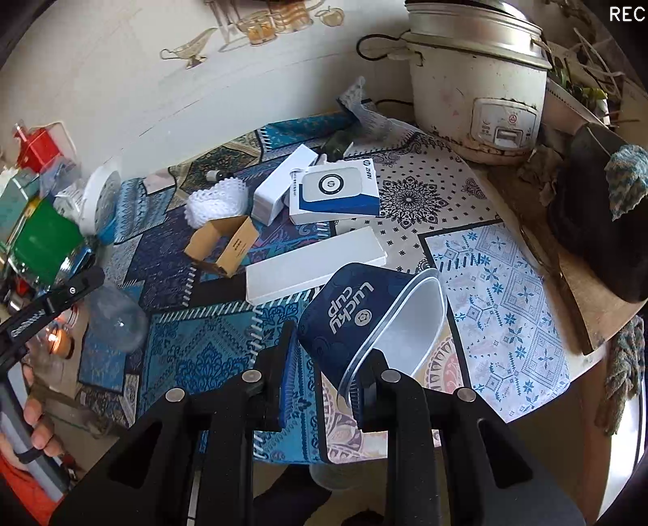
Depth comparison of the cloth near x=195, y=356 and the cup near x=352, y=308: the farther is the cloth.
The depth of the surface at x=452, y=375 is 182 millimeters.
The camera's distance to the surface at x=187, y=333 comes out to 274 millimeters.
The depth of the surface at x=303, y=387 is 211 millimeters.
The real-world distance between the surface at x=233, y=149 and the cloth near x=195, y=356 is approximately 423 millimeters.
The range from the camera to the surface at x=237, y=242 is 299 millimeters.
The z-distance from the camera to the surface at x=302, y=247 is 305 millimeters.
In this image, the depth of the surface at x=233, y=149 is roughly 473 millimeters.
